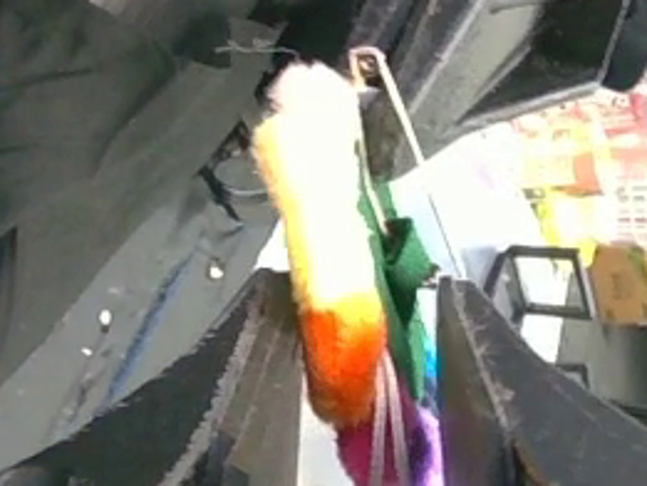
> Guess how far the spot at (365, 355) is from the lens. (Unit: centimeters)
It's roughly 13.3 centimeters from the lens.
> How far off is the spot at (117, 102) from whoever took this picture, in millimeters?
362 millimeters, roughly.
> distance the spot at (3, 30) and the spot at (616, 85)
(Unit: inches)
They're about 9.1 inches apart.
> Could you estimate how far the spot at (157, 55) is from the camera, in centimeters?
Roughly 36.2 centimeters from the viewpoint.
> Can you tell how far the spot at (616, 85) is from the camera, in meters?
Around 0.205 meters.
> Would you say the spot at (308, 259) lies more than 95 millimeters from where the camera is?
Yep
